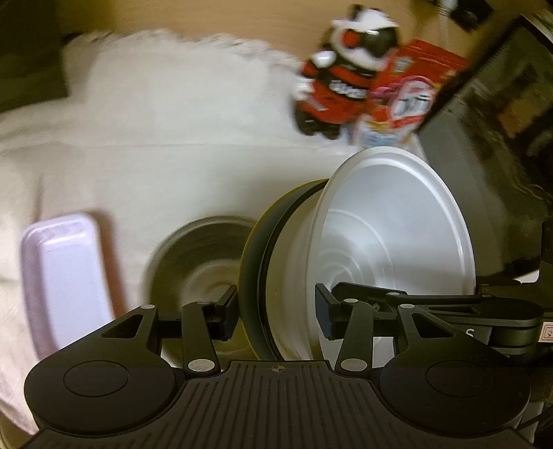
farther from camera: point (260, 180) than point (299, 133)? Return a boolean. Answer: false
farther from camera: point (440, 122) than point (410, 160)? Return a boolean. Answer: true
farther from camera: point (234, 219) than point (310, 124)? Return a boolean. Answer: false
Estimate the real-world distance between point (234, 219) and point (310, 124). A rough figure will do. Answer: 24 cm
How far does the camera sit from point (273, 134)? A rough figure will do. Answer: 40 cm
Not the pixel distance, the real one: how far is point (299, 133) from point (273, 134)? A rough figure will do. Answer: 5 cm
